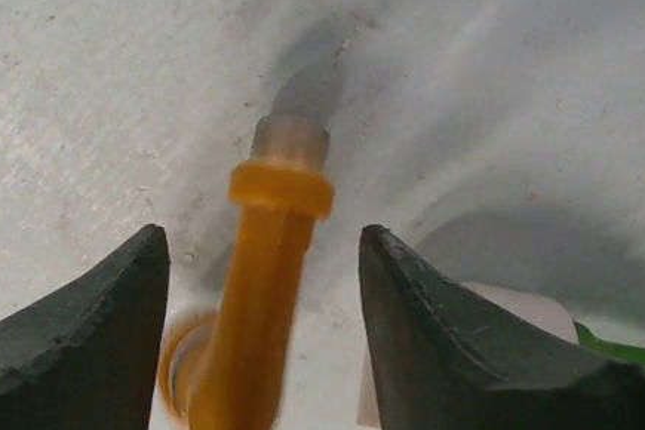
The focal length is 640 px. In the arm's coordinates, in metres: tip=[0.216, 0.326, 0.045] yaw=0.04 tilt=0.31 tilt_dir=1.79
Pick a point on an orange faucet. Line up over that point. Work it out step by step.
Orange faucet: pixel (292, 193)
Going straight down, the gripper lands at: (261, 237)
Gap right in the picture ≈ 0.006 m
Gap up in the picture ≈ 0.009 m
Picture right, in the arm's axes = (cos(yaw), sin(yaw)) = (cos(0.04), sin(0.04)) = (0.999, 0.040)
Picture up, in the arm's axes = (-sin(yaw), cos(yaw)) = (-0.040, 0.999)
Move = gap right × picture right + gap up × picture up = 0.006 × (0.999, 0.040) + 0.009 × (-0.040, 0.999) = (0.006, 0.009) m
Goal = tip + move = (0.216, 0.326) + (0.006, 0.009) = (0.222, 0.335) m
Length of the move = √(0.006² + 0.009²) = 0.011 m
Lined up to begin with (within 0.02 m)? 0.011 < 0.02, so yes
